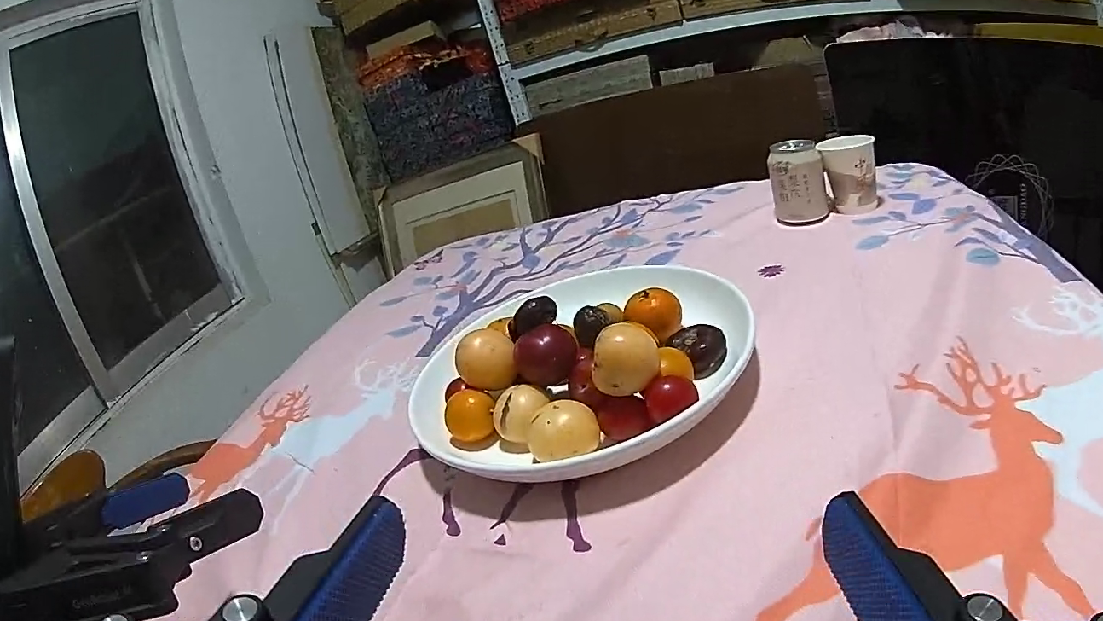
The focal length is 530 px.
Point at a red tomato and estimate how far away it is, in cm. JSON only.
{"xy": [671, 396], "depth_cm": 29.2}
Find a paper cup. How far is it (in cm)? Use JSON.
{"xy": [851, 169], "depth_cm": 53.1}
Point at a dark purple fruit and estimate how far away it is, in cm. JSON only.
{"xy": [699, 342], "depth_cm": 34.9}
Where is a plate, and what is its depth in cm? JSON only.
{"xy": [708, 299], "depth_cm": 41.1}
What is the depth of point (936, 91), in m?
1.060
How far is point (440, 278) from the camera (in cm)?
73.9
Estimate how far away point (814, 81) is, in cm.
122.5
